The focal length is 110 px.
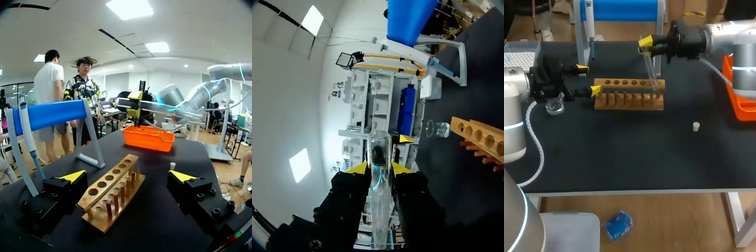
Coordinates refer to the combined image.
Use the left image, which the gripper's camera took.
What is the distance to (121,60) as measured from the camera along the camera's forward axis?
3818mm

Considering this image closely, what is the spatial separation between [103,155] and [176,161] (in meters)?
0.35

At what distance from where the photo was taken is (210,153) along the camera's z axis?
174.6 cm

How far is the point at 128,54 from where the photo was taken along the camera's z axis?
10.893 feet

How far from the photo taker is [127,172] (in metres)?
0.38

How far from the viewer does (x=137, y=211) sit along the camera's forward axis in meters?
0.22

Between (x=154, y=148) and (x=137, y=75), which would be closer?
(x=154, y=148)

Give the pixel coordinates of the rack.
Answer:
[111,191]

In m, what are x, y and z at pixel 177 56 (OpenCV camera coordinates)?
(1.746, -2.400, 2.969)

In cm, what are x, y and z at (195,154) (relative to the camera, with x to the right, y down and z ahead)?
(38.4, 15.1, 51.6)

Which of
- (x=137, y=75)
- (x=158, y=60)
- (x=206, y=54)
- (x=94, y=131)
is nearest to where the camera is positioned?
(x=94, y=131)

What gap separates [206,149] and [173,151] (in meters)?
2.07

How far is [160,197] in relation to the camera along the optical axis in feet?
0.89

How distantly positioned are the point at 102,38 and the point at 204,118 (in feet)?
15.27

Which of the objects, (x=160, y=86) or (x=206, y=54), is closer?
(x=206, y=54)

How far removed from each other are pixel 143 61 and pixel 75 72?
318.8cm

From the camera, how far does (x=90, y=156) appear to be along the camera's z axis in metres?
0.51

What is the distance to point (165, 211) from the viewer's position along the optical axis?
0.21 m
